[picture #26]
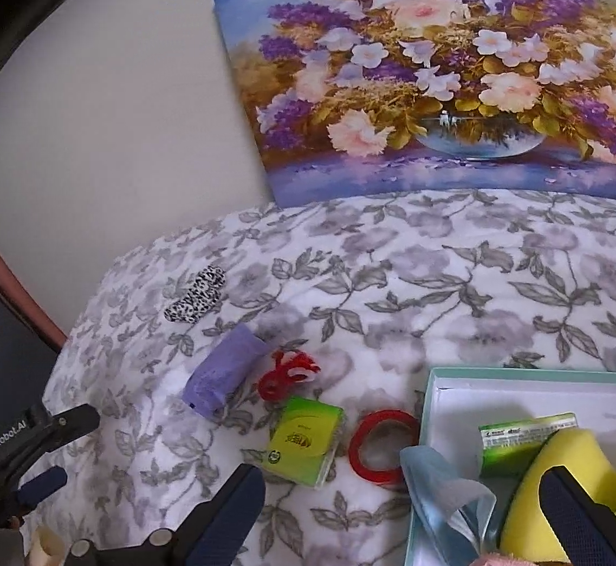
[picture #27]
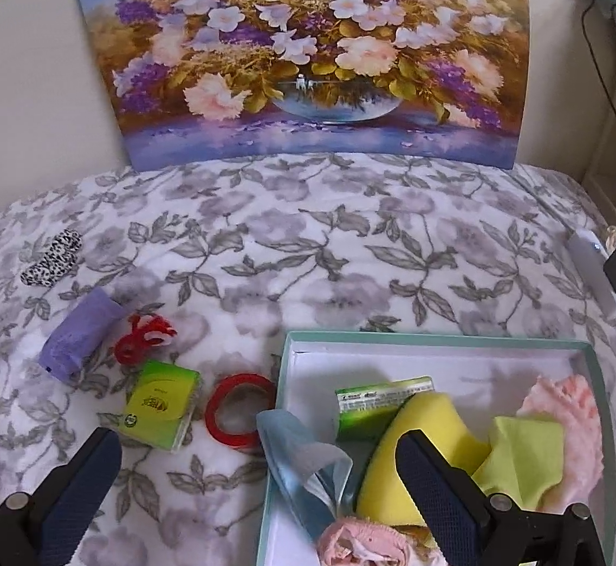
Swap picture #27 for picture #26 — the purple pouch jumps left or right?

right

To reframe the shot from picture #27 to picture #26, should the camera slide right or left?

left

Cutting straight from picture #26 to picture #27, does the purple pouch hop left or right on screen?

left

